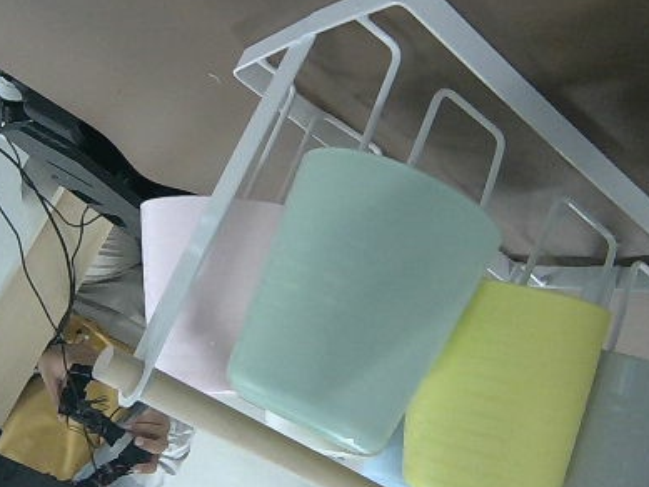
What's the camera depth reading for the point at 34,32, in millimetres? Roughly is fine.
around 483 mm

Tell me the distance from the camera to the point at 75,65. In millimetres, please. Roughly is fine.
around 508 mm

The point at 531,210 — depth, in millimetres? Roughly is fine.
around 421 mm

Report the depth value at the point at 49,327. In millimetres, please. Roughly is fine.
around 1160 mm

What's the depth of the point at 511,266 in this frame, in millimetres? Roughly is fine.
around 499 mm

how about the point at 514,229, is it farther than 700 mm from the camera
(Y/N)
N

what is distance of the point at 601,130 to the camera
In millimetres, please. Roughly is fine.
around 329 mm

